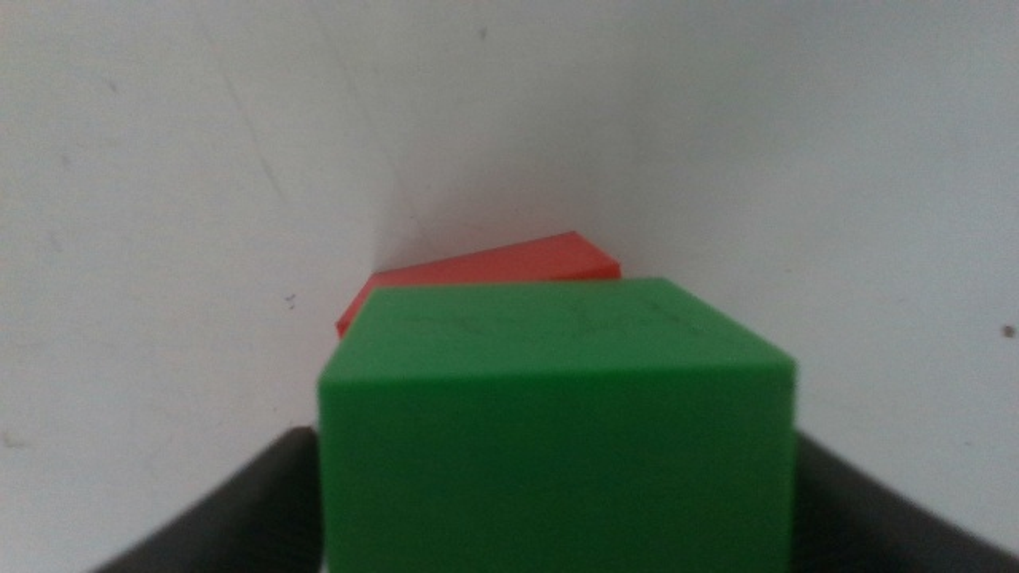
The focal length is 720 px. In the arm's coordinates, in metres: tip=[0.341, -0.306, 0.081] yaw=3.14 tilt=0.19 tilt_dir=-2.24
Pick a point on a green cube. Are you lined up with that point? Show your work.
Green cube: pixel (556, 430)
Spot straight below the gripper: (532, 474)
Error right in the picture ≈ 0.000 m
Error up in the picture ≈ 0.019 m
Picture right, in the arm's axes = (cos(yaw), sin(yaw)) = (cos(3.14), sin(3.14)) = (-1.000, 0.002)
Picture up, in the arm's axes = (-sin(yaw), cos(yaw)) = (-0.002, -1.000)
Move = error right × picture right + error up × picture up = 0.000 × (-1.000, 0.002) + 0.019 × (-0.002, -1.000) = (0.000, -0.019) m
New position = tip + move = (0.341, -0.306) + (0.000, -0.019) = (0.341, -0.325) m
Distance to move = √(0.000² + (-0.019)²) = 0.019 m
Lined up (within 0.02 m)? 0.019 < 0.02, so yes
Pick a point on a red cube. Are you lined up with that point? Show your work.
Red cube: pixel (476, 266)
Spot straight below the gripper: (532, 474)
Error right in the picture ≈ -0.004 m
Error up in the picture ≈ 0.026 m
Picture right, in the arm's axes = (cos(yaw), sin(yaw)) = (cos(3.14), sin(3.14)) = (-1.000, 0.002)
Picture up, in the arm's axes = (-sin(yaw), cos(yaw)) = (-0.002, -1.000)
Move = error right × picture right + error up × picture up = -0.004 × (-1.000, 0.002) + 0.026 × (-0.002, -1.000) = (0.004, -0.026) m
New position = tip + move = (0.341, -0.306) + (0.004, -0.026) = (0.345, -0.332) m
Distance to move = √(0.004² + (-0.026)²) = 0.026 m
Lined up (within 0.02 m)? 0.026 ≥ 0.02, so no
